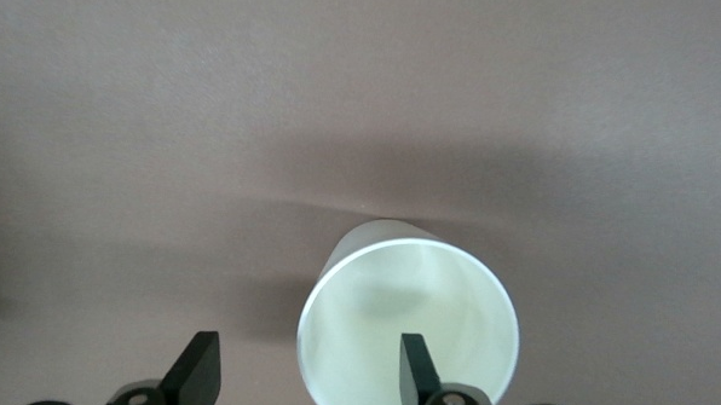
- camera depth of the white cup: 24 cm.
- finger alignment to the white cup: Right by 4 cm / up by 1 cm.
